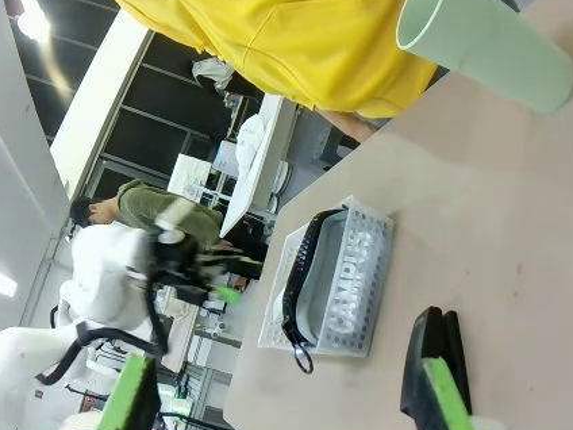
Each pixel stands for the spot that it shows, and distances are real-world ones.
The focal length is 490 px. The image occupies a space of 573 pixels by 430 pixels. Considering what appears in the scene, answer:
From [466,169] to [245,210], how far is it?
1.592m

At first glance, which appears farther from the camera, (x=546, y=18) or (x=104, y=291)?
(x=104, y=291)

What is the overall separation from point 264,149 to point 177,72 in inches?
179.46

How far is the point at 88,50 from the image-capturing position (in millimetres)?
5399

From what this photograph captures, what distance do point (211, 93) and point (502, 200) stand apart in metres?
6.209

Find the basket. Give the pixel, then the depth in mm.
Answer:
(357,290), 618 mm

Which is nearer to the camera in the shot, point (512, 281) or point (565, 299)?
point (565, 299)

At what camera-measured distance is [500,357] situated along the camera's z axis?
37.8 centimetres

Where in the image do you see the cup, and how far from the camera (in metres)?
(485,33), 0.353 metres

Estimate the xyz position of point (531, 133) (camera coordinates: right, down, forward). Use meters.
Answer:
(0.240, -0.079, 0.431)

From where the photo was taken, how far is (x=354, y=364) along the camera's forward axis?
63.1 centimetres

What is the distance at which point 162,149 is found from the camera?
20.595 feet

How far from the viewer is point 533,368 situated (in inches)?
13.28

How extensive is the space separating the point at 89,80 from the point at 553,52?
6.166m

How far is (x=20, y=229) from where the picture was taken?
4306 millimetres

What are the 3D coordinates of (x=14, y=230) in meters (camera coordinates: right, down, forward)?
(-2.576, 0.146, 4.128)

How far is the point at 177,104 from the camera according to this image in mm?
6256

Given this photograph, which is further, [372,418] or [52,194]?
[52,194]

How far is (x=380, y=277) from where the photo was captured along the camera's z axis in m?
0.636
